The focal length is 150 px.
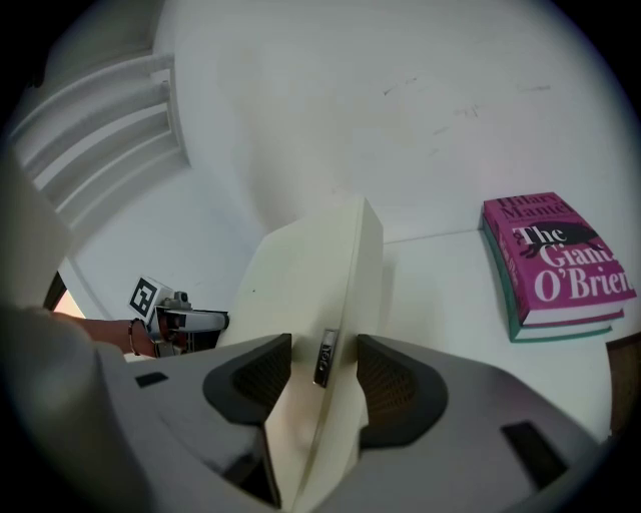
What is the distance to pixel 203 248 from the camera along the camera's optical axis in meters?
0.773

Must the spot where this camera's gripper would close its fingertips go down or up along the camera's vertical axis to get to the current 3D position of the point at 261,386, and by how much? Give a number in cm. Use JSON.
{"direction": "down", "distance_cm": 2.1}

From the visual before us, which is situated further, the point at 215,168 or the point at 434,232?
the point at 215,168

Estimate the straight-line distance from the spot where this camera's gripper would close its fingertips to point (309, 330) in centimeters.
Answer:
0.7

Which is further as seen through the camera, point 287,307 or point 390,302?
point 390,302

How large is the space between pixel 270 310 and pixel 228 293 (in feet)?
2.964

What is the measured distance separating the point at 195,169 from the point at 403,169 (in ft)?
3.648

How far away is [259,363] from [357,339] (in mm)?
70

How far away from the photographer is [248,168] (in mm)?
488

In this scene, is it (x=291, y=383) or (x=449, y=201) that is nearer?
(x=291, y=383)

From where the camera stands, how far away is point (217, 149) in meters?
0.499

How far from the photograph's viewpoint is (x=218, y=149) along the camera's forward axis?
1.623 feet

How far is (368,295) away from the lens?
0.124 m

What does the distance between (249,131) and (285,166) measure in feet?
0.592

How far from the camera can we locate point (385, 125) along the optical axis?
22.6 cm

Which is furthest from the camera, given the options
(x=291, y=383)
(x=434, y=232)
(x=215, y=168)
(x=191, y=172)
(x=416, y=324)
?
(x=191, y=172)

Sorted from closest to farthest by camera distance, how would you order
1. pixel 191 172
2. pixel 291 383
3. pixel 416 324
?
pixel 291 383 < pixel 416 324 < pixel 191 172

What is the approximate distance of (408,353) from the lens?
2.69 inches

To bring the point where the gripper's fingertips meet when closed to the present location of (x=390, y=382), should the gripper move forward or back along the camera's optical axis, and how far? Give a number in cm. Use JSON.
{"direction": "back", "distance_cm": 4.2}

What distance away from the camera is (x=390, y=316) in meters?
0.238

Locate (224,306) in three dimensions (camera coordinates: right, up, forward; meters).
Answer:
(-0.604, -0.303, 0.824)

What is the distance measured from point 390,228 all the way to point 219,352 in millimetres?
402

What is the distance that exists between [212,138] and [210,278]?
0.738 metres

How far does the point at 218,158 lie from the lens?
1.749 feet

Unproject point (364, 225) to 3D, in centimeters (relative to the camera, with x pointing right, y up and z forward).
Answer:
(3.9, 2.9, 13.6)

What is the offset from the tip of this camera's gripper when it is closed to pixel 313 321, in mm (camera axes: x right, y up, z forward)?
(1, 3, 7)

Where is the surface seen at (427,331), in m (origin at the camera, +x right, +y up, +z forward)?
(0.152, -0.107, 0.182)
